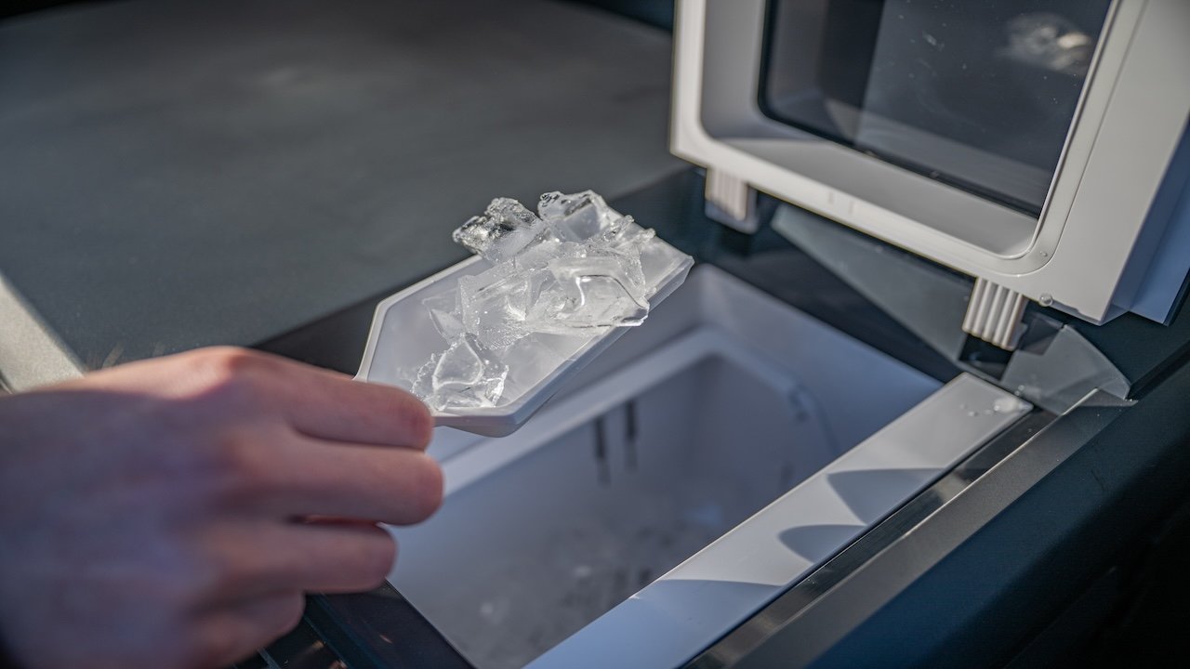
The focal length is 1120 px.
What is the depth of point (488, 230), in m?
0.333
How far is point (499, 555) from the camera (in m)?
0.422
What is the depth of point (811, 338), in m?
0.430
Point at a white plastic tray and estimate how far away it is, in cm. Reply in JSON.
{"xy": [423, 339], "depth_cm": 32.4}
